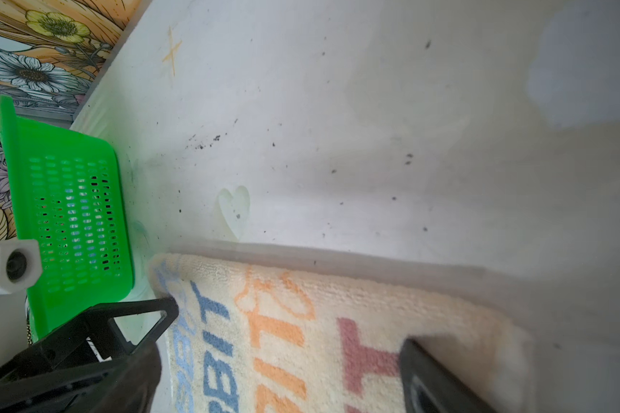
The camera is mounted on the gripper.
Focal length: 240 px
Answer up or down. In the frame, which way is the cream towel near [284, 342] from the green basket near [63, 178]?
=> down
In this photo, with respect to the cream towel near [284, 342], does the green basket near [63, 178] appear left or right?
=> left
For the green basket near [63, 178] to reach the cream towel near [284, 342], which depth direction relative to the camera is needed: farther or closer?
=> closer
